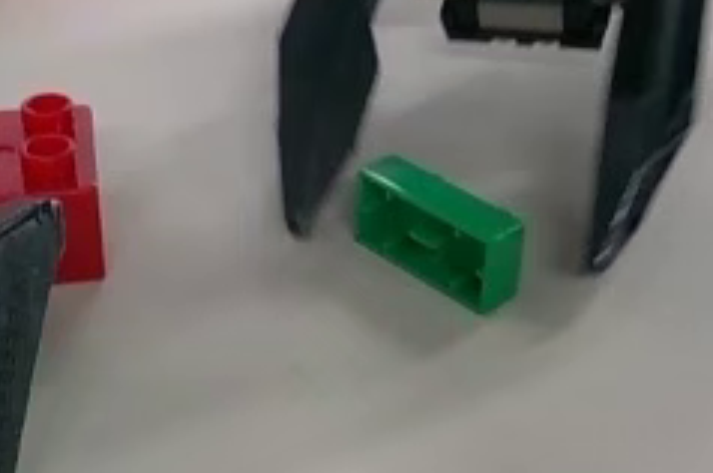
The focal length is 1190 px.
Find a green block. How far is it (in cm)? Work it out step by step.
Location: (459, 243)
Opposite edges: (359, 183), (519, 278)
Size in pixels = sqrt((519 - 359)^2 + (278 - 183)^2) = 186 px
True size: about 3.6 cm
Distance from the camera = focal length * true size / size in pixels = 1190 * 3.6 / 186 = 23.0 cm
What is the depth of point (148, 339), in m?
0.206
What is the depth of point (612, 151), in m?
0.220
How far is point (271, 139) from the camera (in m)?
0.261
